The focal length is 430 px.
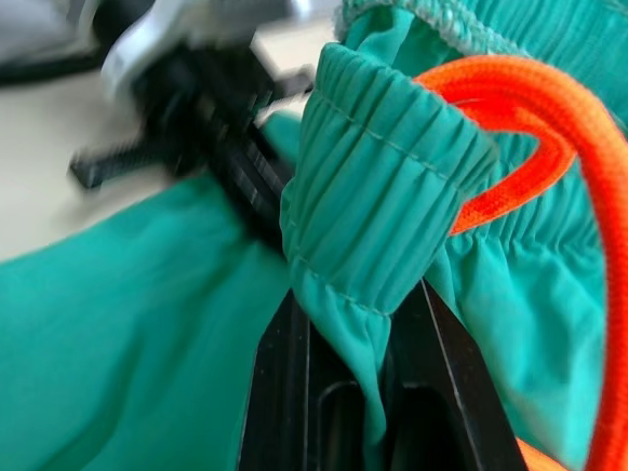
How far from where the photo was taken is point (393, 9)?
0.077 meters

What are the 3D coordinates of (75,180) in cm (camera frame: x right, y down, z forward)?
(-10.7, -2.5, 19.1)

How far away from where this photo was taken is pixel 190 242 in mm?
186

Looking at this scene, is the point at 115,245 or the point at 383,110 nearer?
the point at 383,110

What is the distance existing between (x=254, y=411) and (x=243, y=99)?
16.4 centimetres

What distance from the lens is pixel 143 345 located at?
162 mm

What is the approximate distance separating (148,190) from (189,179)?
0.019 metres

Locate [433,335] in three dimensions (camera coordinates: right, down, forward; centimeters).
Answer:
(1.7, 1.4, 6.1)

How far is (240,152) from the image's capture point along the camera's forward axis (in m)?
0.198

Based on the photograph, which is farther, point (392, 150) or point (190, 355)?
point (190, 355)

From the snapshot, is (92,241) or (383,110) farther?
(92,241)

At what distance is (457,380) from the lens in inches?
2.23

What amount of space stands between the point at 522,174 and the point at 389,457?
2.18 inches

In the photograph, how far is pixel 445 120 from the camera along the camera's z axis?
5.4 centimetres

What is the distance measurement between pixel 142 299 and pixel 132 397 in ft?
0.123

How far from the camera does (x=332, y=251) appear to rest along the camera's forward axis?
6.0 cm

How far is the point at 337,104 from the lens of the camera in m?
0.060
